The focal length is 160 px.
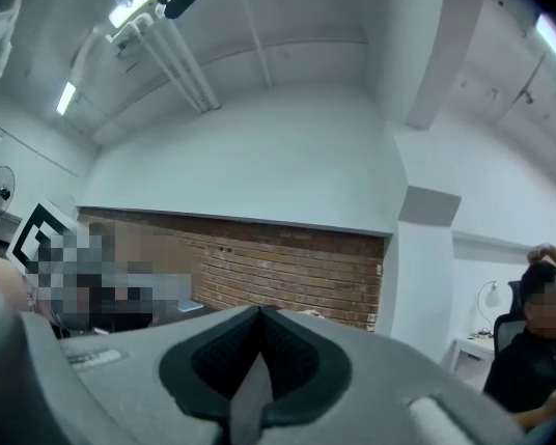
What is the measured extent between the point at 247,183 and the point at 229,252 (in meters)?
0.534

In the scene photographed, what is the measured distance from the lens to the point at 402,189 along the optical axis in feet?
2.480

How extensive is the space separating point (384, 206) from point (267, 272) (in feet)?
2.858

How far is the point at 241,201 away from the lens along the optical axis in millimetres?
1078

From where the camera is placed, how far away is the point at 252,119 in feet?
4.490

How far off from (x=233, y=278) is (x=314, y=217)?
0.691 metres

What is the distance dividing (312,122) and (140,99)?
2656mm

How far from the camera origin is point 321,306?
901mm

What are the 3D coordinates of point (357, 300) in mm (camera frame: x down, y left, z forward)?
(478, -504, 878)

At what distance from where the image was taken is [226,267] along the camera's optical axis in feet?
3.533

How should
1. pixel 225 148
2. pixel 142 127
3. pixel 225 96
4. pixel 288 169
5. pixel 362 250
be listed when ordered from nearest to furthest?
pixel 362 250 → pixel 288 169 → pixel 225 148 → pixel 225 96 → pixel 142 127

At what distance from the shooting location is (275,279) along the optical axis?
100.1 cm

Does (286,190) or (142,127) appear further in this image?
(142,127)

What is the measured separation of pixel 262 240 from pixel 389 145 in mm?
1089

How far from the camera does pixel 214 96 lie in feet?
4.763

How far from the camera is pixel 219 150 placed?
1300mm

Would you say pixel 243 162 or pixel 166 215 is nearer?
pixel 243 162

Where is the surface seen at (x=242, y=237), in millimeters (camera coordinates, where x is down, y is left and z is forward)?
(108, 265, 1137)

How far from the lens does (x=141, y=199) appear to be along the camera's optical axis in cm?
130.6

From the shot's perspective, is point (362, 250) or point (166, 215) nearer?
point (362, 250)

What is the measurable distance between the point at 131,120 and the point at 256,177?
120.95 inches

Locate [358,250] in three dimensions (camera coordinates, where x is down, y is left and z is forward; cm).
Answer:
(18.0, -53.1, 97.9)

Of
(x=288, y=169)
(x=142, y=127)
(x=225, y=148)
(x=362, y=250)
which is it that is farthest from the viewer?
(x=142, y=127)
